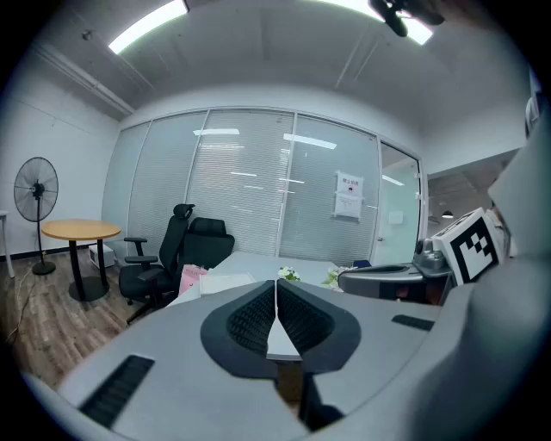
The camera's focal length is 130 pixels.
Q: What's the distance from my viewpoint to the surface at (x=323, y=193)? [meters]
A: Approx. 1.3 m
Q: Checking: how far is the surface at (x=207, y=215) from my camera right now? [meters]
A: Approx. 1.3 m
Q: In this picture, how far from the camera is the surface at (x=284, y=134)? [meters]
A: Approx. 1.3 m
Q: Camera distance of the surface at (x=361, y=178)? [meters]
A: Approx. 1.3 m
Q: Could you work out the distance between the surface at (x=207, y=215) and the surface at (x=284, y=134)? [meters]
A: Approx. 1.2 m
